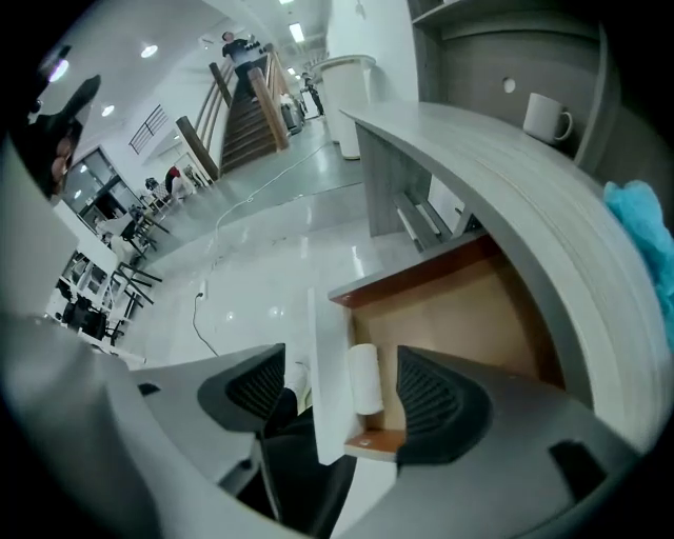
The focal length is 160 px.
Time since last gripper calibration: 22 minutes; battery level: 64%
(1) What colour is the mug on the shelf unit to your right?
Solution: The mug is white.
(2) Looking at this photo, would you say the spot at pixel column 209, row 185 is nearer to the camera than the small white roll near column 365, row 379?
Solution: no
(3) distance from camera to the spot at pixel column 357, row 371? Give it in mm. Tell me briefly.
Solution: 177 mm, roughly.
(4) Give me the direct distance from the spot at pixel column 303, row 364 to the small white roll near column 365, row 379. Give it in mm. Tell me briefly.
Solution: Approximately 660 mm.
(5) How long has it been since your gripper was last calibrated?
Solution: It has been 22 minutes since my gripper was last calibrated.
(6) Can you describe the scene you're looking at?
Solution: I'm looking into a wooden-sided drawer with a white cylindrical object inside, below a curved pale countertop that has a mug and something blue on it. Beyond it is a bright indoor space with a shiny floor, a cable running across it, and chairs off to the left. In the background, there is a staircase with wooden railings and a person standing on it.
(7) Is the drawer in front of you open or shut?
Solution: Open
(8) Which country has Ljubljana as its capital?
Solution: Slovenia
